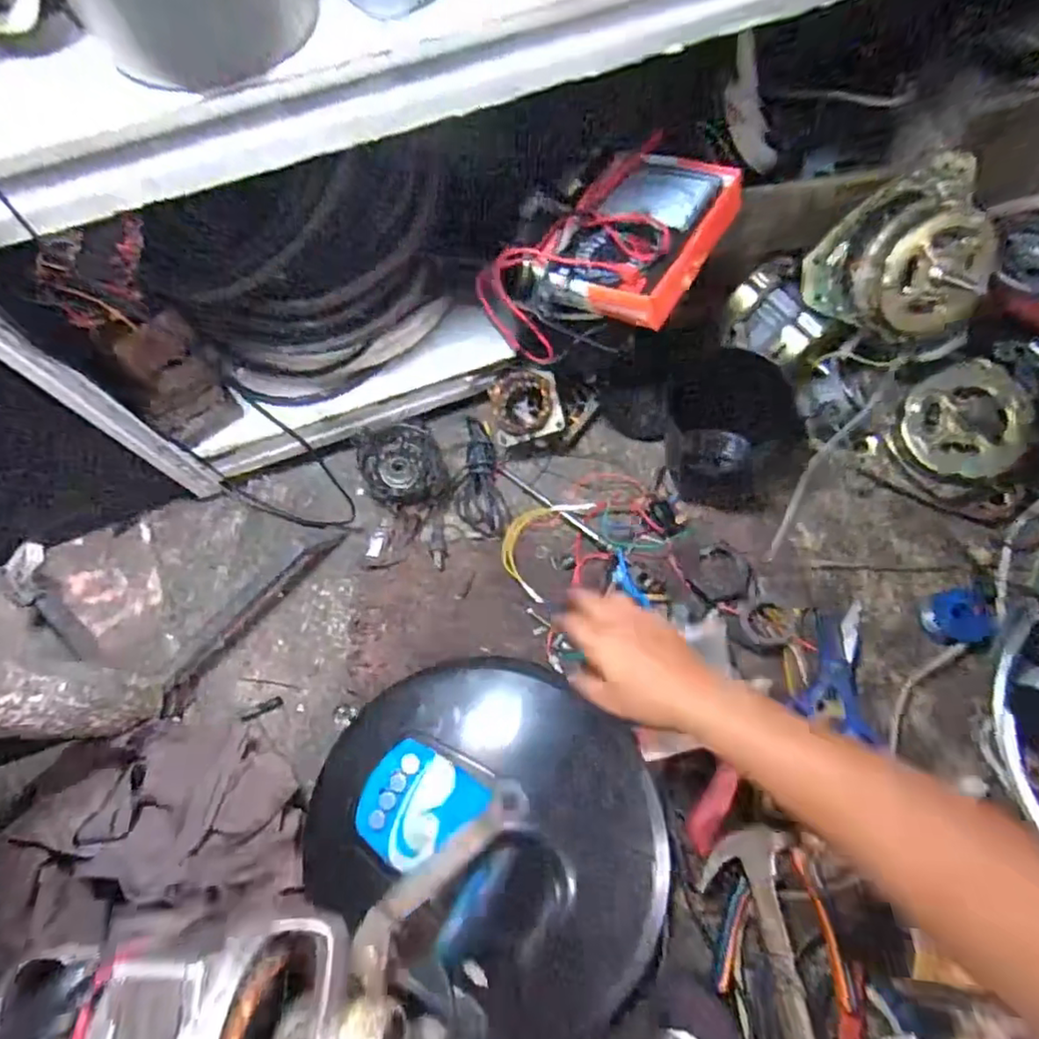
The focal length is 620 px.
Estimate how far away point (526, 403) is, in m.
0.674
